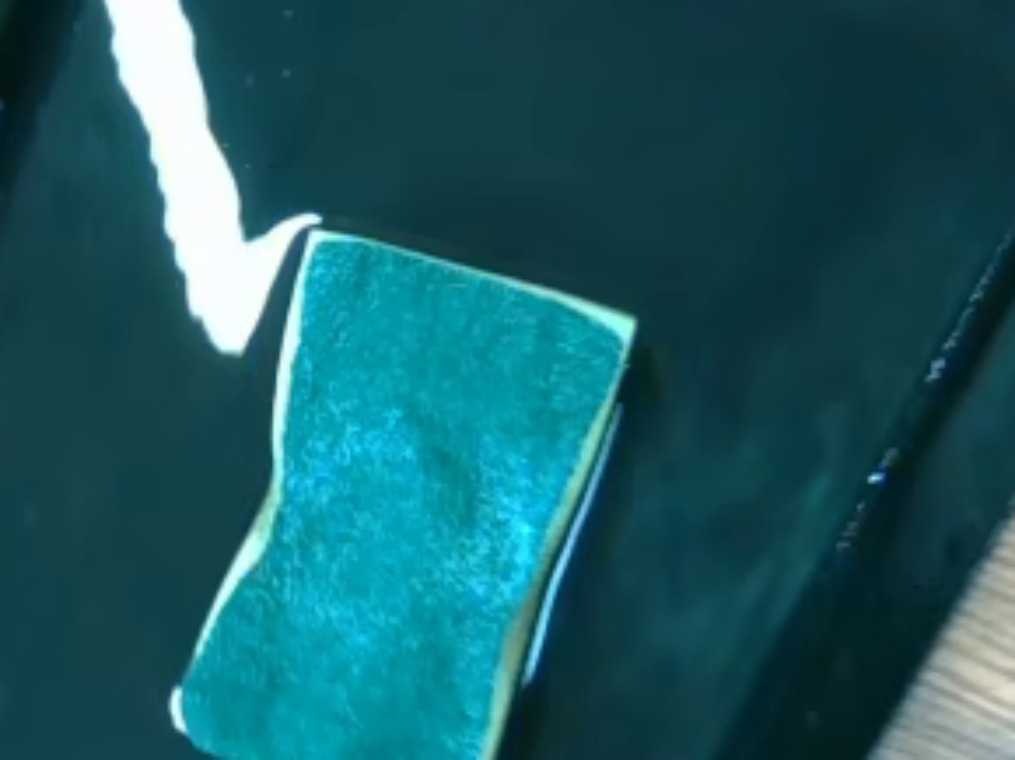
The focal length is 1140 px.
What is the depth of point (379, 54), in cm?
19.5
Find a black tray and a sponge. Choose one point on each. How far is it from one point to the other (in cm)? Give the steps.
Black tray: pixel (820, 127), depth ≈ 19.3 cm
Sponge: pixel (446, 365), depth ≈ 17.4 cm
Gap in the image plane ≈ 7.7 cm
Depth gap = 19.3 - 17.4 = 1.9 cm
Straight-line distance = √(gap in the image plane² + depth gap²) = √(7.7² + 1.9²) = 7.9 cm
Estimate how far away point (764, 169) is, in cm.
19.5
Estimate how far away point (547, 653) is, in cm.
20.9
